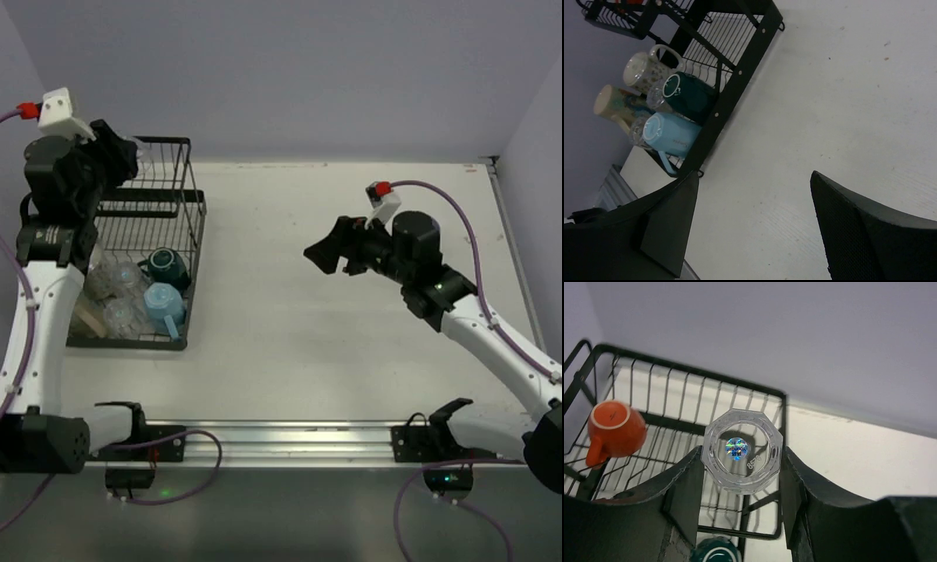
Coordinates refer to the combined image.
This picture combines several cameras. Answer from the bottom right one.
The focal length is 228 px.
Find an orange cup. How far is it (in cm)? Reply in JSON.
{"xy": [616, 428], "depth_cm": 24.4}
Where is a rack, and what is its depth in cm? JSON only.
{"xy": [710, 398], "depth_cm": 58.6}
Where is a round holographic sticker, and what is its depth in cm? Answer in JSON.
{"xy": [735, 447], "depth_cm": 15.5}
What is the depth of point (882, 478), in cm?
62.3
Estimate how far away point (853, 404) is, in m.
0.70
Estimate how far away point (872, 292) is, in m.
0.40
